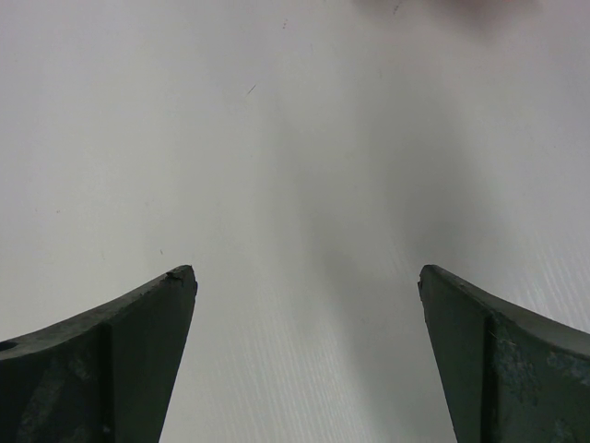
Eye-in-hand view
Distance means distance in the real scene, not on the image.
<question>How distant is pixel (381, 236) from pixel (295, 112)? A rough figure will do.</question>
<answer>5 inches</answer>
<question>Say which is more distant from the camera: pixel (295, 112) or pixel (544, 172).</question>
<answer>pixel (295, 112)</answer>
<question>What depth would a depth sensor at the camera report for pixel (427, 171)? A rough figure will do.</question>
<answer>12 inches</answer>
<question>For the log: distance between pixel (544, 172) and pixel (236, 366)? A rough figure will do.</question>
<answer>11 inches</answer>
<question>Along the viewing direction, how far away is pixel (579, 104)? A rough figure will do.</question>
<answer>11 inches</answer>
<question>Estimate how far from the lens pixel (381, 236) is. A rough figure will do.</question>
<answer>12 inches</answer>
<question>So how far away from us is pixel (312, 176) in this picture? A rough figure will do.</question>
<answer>13 inches</answer>
